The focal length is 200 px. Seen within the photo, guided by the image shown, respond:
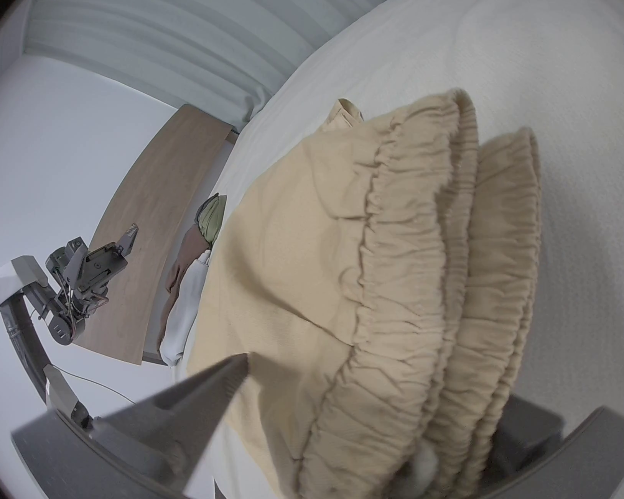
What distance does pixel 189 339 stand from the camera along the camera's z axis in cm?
37.3

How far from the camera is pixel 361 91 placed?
169mm

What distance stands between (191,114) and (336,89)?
1.357m

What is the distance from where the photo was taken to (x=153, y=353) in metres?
0.729

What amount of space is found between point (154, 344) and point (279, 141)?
982mm

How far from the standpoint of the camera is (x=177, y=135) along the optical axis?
990 millimetres

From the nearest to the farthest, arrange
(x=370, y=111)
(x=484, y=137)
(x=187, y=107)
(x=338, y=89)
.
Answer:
(x=484, y=137)
(x=370, y=111)
(x=338, y=89)
(x=187, y=107)

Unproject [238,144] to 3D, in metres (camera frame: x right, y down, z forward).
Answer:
(-0.420, -0.590, 1.021)

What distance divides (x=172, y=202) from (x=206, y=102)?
2.286 ft

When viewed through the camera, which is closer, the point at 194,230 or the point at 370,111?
the point at 370,111

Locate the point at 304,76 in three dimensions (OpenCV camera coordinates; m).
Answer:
(-0.036, -0.575, 0.538)

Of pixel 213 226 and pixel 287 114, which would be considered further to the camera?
pixel 213 226

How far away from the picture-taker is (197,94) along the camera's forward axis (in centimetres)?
97.3

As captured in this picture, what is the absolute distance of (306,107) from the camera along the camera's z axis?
0.304 m

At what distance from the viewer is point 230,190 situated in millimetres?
550

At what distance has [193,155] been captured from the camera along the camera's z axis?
40.88 inches

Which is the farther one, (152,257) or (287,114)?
(152,257)

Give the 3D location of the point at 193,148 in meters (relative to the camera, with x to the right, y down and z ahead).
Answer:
(-0.728, -0.612, 1.047)

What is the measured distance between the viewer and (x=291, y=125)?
323 mm

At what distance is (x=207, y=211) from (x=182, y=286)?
211 millimetres

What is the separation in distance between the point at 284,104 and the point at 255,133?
21.1cm

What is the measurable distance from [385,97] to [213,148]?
4.343ft

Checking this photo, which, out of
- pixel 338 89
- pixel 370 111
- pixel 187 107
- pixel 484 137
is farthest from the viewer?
pixel 187 107
